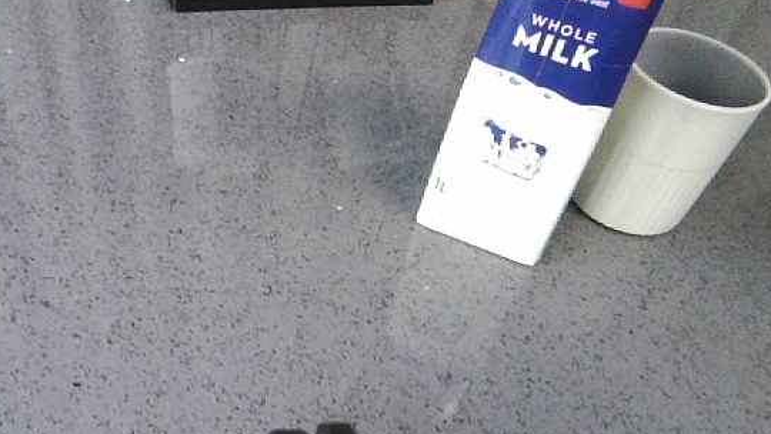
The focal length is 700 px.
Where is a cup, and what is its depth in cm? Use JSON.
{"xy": [676, 129], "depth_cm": 38.0}
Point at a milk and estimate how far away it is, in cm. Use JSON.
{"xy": [540, 124], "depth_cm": 35.2}
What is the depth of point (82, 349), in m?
0.332
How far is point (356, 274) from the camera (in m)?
0.389
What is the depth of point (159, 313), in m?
0.352
